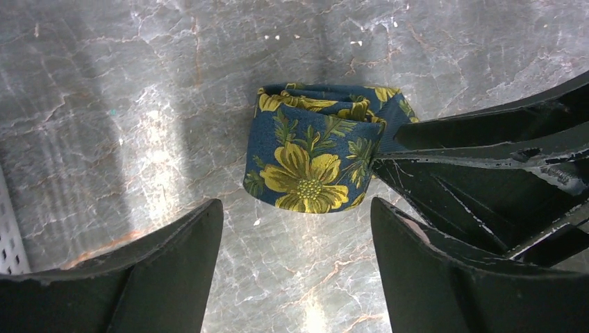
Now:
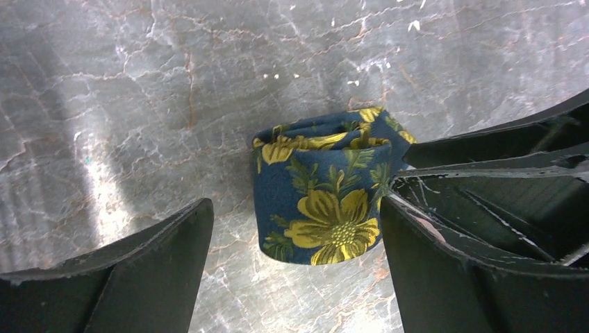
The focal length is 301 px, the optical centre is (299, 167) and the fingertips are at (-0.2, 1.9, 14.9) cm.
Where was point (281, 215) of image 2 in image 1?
[261, 157]
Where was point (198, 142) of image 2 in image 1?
[205, 99]
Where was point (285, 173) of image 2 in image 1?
[271, 122]
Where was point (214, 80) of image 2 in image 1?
[218, 42]
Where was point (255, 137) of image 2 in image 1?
[259, 88]
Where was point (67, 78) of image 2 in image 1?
[93, 41]
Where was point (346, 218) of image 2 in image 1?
[313, 175]
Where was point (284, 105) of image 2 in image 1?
[285, 65]
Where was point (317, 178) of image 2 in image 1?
[295, 133]
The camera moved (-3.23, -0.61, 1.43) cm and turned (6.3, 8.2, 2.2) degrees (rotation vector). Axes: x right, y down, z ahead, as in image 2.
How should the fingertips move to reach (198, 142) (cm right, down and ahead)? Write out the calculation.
Same point in image 1: (205, 99)
Lens distortion: small
Without the rotation = (205, 99) rotated by (-6.3, -8.2, -2.2) degrees = (155, 135)
Parallax in x = 155 - 198 = -43 px
Pixels from centre = 155 - 299 = -144 px
Depth = (focal length * move right - pixels from centre * move ahead) / parallax = (301 * (-3.23) - (-144) * 1.43) / (-43) = (-972.23 - (-205.92)) / (-43) = -766.31 / (-43) = 17.8 cm
Right of the camera = (x - centre x) * depth / focal length = (198 - 299) * 17.8 / 301 = -6.0 cm
Down from the camera = (y - centre y) * depth / focal length = (142 - 167) * 17.8 / 301 = -1.5 cm
Offset = (right, down, depth) - fingertips = (-6.0, -1.5, 17.8) - (-0.2, 1.9, 14.9) = (-5.8, -3.4, 2.9) cm
If I closed now, would that point be between the fingertips? no
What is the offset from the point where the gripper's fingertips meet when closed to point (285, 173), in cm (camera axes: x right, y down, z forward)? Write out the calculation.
Same point in image 1: (271, 122)
Lens distortion: small
Without the rotation = (271, 122) rotated by (-6.3, -8.2, -2.2) degrees = (226, 157)
Parallax in x = 226 - 285 = -59 px
Pixels from centre = 226 - 299 = -73 px
Depth = (focal length * move right - pixels from centre * move ahead) / parallax = (301 * (-3.23) - (-73) * 1.43) / (-59) = (-972.23 - (-104.39)) / (-59) = -867.84 / (-59) = 14.7 cm
Right of the camera = (x - centre x) * depth / focal length = (285 - 299) * 14.7 / 301 = -0.7 cm
Down from the camera = (y - centre y) * depth / focal length = (173 - 167) * 14.7 / 301 = 0.3 cm
Offset = (right, down, depth) - fingertips = (-0.7, 0.3, 14.7) - (-0.2, 1.9, 14.9) = (-0.5, -1.6, -0.2) cm
If I closed now, would that point be between the fingertips? maybe
